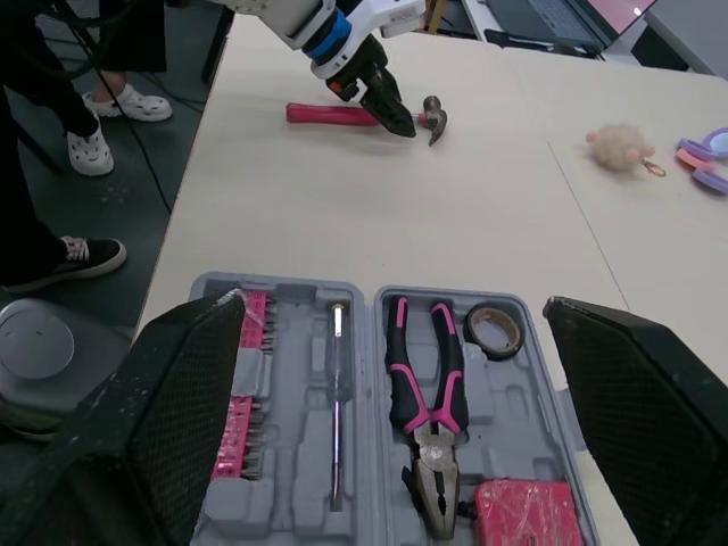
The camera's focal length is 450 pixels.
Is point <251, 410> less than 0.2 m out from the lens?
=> no
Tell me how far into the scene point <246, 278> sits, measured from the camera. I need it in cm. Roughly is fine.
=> Roughly 31 cm.
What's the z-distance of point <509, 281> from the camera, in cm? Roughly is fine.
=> Estimated at 38 cm.
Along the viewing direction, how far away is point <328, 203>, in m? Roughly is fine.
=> About 0.40 m.
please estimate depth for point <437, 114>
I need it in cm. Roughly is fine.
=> Estimated at 48 cm.
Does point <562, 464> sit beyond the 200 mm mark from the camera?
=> yes
